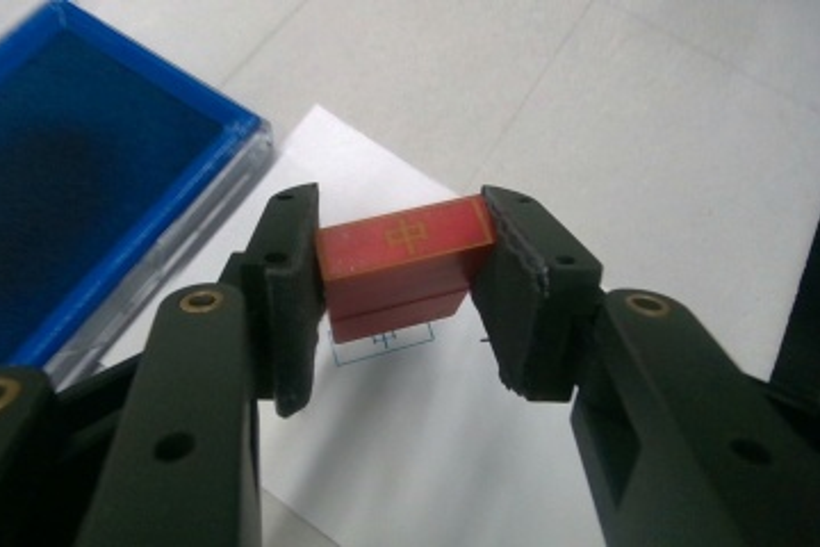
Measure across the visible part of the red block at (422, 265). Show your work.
Actual span: about 2.9 cm
Edges: (325, 286), (488, 251)
Apparent span = sqrt((488 - 325)^2 + (286 - 251)^2) = 167 px
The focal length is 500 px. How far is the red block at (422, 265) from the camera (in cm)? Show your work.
Distance = focal length * actual span / apparent span = 500 * 2.9 / 167 = 8.7 cm
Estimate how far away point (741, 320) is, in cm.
15.6
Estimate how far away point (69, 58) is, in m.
0.155
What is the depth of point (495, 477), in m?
0.134
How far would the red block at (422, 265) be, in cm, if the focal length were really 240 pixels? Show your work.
Distance = focal length * actual span / apparent span = 240 * 2.9 / 167 = 4.2 cm
